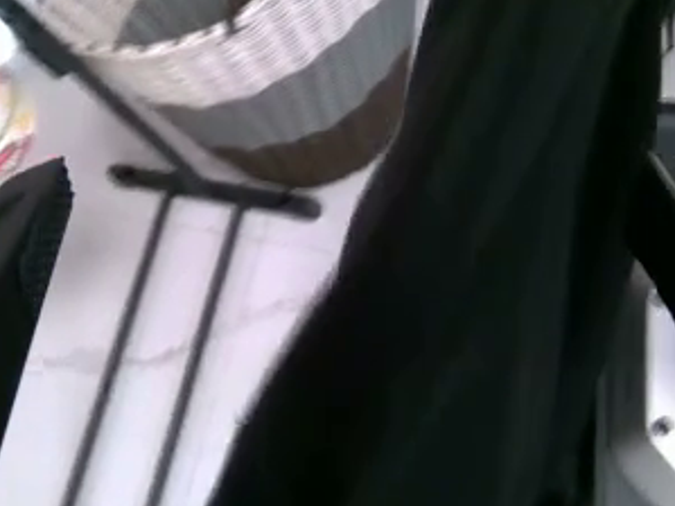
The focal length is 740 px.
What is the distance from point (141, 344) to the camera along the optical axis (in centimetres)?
121.5

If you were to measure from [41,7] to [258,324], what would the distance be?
0.57 m

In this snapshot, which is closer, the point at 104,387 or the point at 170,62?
the point at 170,62

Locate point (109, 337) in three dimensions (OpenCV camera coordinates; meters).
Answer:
(-0.386, 0.143, 1.233)

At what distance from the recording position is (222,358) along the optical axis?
1177mm

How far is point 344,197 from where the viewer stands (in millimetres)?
1216

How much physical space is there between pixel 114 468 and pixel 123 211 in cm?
44.1

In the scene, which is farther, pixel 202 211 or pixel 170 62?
pixel 202 211

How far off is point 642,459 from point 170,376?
3.067 feet

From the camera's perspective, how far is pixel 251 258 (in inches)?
48.11

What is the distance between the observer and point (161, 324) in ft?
4.00

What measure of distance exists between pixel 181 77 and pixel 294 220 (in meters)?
0.40

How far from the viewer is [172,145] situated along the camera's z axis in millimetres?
1212

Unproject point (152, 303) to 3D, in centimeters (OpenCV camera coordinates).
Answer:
(-31.3, 8.6, 123.5)

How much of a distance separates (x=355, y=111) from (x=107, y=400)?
2.020 feet

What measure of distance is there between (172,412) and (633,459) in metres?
0.91

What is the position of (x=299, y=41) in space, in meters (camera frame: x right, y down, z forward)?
(-0.047, -0.259, 0.883)

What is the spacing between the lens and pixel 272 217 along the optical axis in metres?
1.24

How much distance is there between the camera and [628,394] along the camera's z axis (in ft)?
1.20

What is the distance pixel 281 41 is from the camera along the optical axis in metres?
0.86
